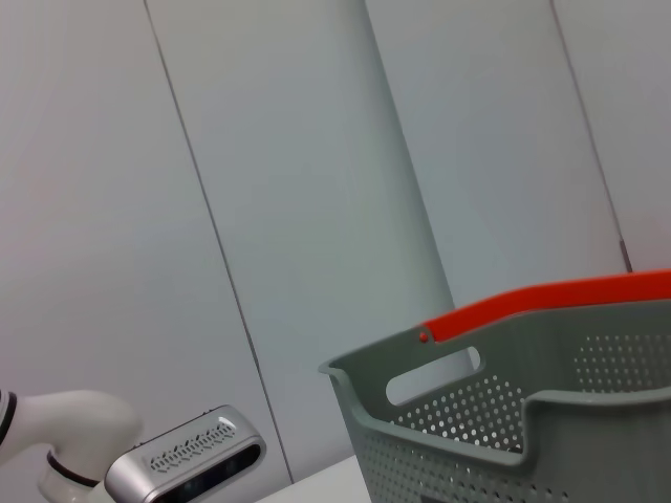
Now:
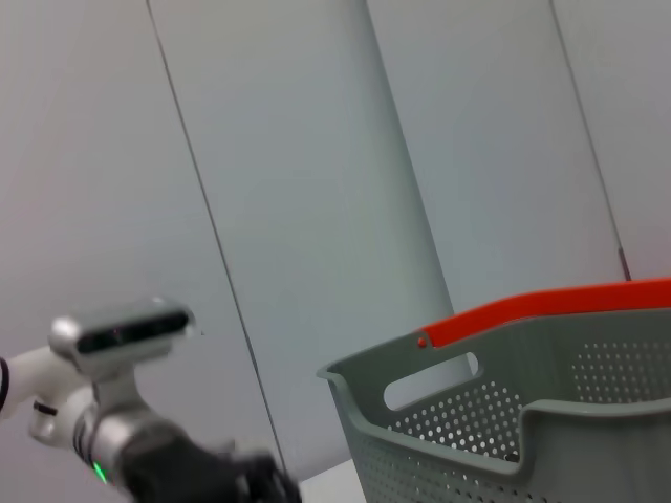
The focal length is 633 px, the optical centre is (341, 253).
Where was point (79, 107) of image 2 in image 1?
[77, 106]
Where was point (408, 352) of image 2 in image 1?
[410, 347]
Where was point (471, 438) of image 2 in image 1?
[473, 432]
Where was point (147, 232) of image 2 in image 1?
[147, 230]
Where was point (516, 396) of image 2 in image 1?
[518, 390]
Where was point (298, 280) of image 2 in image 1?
[298, 277]
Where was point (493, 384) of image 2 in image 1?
[495, 377]
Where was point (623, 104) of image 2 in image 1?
[622, 95]
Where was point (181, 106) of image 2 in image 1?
[180, 104]
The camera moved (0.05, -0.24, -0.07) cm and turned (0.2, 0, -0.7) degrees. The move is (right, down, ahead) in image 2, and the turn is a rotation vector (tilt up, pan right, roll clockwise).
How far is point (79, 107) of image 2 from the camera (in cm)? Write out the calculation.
Same point in image 1: (77, 106)
Lens distortion: small
With the camera's turn undone = (77, 106) rotated by (-0.2, 0, 0.7) degrees = (79, 105)
Parallax in y = 105 - 107 = -2 px, too small to triangulate
Depth by eye ~ 83.4 cm
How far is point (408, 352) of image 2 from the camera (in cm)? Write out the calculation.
Same point in image 1: (410, 347)
Lens distortion: small
With the camera's turn undone = (410, 347) rotated by (-0.2, 0, 0.7) degrees = (409, 350)
Parallax in y = 350 - 352 = -2 px, too small to triangulate
Depth by eye ~ 62.1 cm
